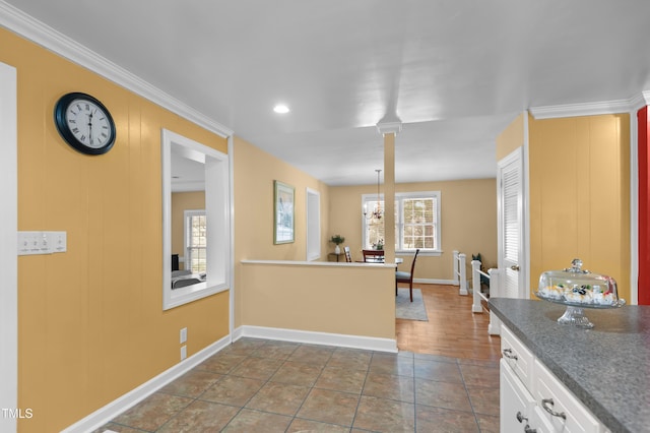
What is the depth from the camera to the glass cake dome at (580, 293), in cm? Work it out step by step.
Edge pixels: (549, 270), (592, 328)
Real size across the line of sight ≈ 29.0 cm
Size in pixels = √((592 - 549)² + (328 - 270)²) = 72 px
Focal length ≈ 300 px
Depth = focal length · real size / size in pixels = 300 · 29.0 / 72 = 120.8 cm
